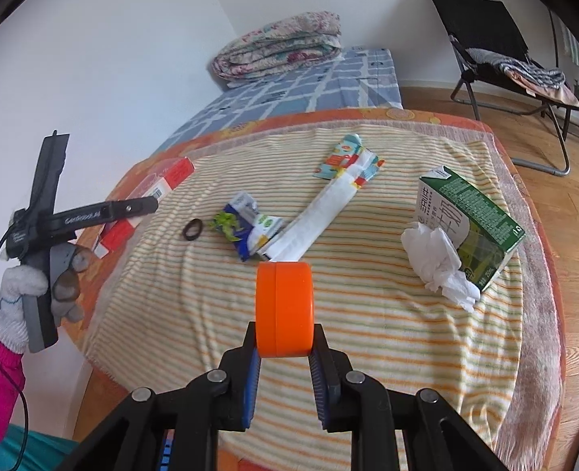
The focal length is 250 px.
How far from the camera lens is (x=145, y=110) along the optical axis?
0.900 meters

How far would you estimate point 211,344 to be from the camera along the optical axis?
221 mm

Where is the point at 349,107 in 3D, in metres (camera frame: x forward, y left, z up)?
(0.553, -0.152, 0.324)

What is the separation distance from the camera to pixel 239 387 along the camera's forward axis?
70 millimetres

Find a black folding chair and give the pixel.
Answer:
(499, 45)

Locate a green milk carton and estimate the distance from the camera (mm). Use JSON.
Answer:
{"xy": [476, 222], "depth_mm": 155}

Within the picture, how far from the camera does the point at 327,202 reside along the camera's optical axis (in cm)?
28.7

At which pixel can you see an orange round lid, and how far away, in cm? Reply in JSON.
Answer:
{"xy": [283, 306], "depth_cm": 9.4}

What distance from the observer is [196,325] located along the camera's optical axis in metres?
0.241

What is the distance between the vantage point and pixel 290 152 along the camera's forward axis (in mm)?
406

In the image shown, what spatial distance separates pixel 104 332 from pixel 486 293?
490mm

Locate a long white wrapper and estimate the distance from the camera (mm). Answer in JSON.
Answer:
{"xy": [319, 213], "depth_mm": 280}

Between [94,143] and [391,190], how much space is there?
1.035 metres

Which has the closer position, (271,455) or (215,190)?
(271,455)

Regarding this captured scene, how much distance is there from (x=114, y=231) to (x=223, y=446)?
0.776ft

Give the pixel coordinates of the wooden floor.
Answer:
(576, 210)

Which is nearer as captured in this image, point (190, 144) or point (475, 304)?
point (475, 304)

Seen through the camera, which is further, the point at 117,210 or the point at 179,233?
the point at 179,233

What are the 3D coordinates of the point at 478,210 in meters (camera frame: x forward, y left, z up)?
(0.159, -0.154, 0.026)

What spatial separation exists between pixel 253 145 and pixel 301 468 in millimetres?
501

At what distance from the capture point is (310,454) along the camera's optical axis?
5.44 inches

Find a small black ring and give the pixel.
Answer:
(193, 229)

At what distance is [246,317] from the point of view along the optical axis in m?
0.233
